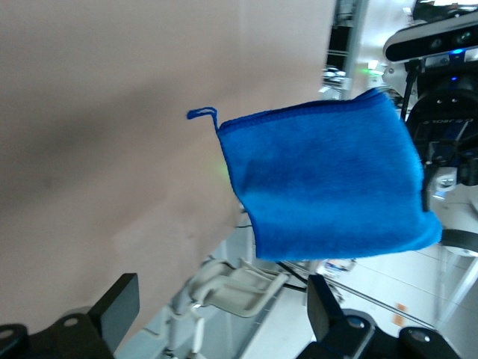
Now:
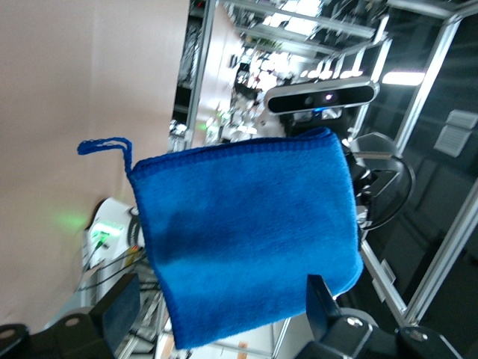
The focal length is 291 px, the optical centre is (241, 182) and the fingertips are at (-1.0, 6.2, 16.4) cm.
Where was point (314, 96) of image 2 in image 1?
[444, 37]
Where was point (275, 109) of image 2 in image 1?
[394, 58]
